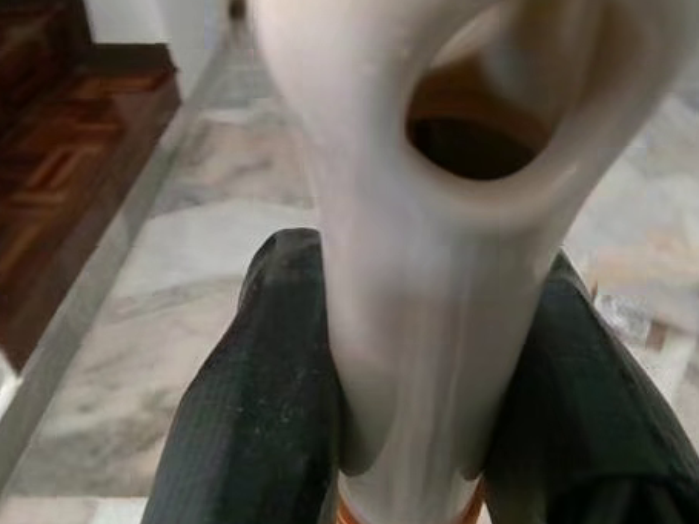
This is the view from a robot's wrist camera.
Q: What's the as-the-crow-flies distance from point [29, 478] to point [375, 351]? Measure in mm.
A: 1018 mm
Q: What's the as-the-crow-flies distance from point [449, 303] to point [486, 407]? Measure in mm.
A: 18 mm
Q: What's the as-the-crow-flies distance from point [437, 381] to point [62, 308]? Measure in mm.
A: 1091 mm
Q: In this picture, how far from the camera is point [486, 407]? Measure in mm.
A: 69 mm
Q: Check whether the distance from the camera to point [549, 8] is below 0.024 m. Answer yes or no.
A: No
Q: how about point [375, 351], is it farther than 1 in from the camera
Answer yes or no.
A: Yes
